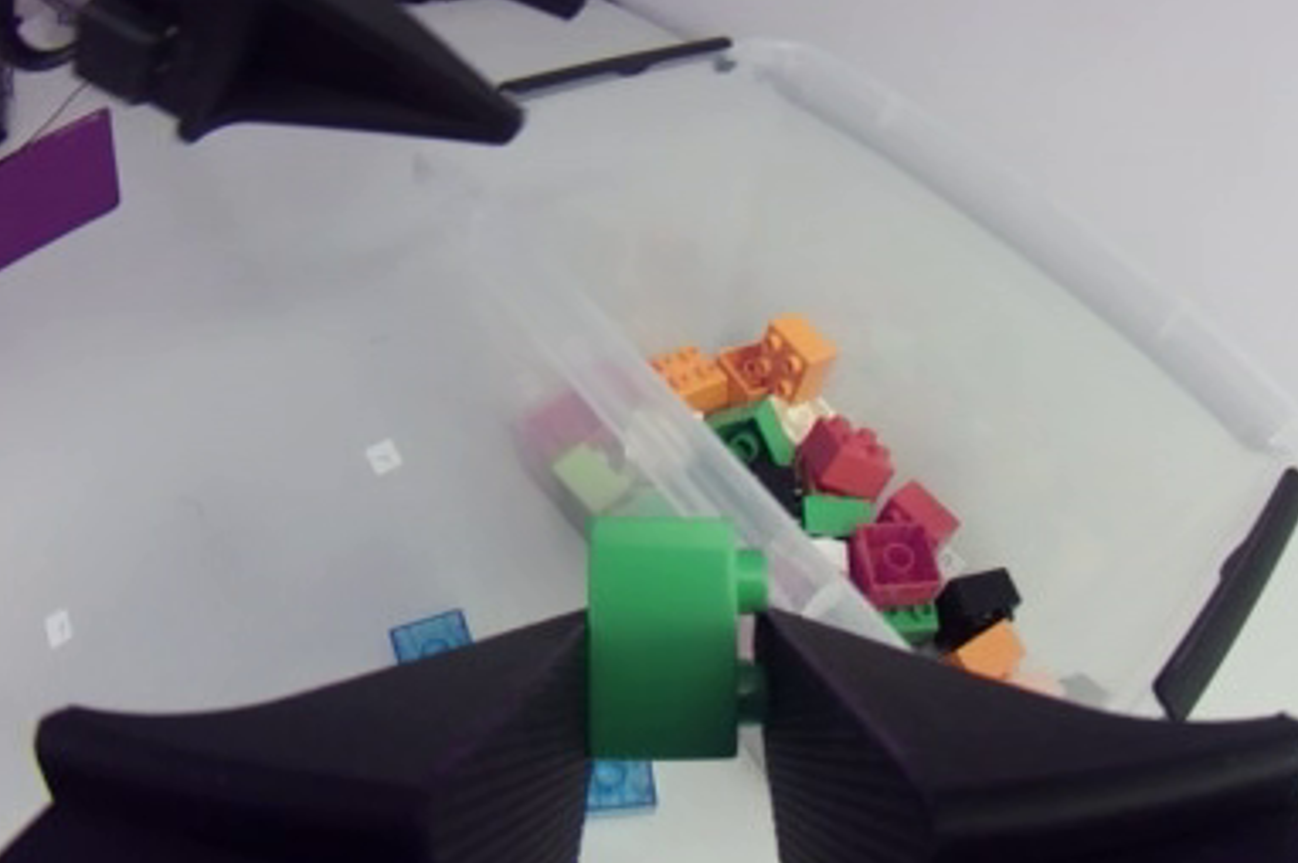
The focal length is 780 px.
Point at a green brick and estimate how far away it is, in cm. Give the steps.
Position in the image: (664, 630)
Edge pixels: (674, 517), (682, 758)
Span in the image = √((682 − 674)² + (758 − 517)²) = 241 px
Real span ≈ 3.3 cm
Distance from the camera = focal length × real span ÷ span in the image = 780 × 3.3 ÷ 241 = 10.7 cm
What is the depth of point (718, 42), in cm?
30.1
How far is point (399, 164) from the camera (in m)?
0.536
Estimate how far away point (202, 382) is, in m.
0.382
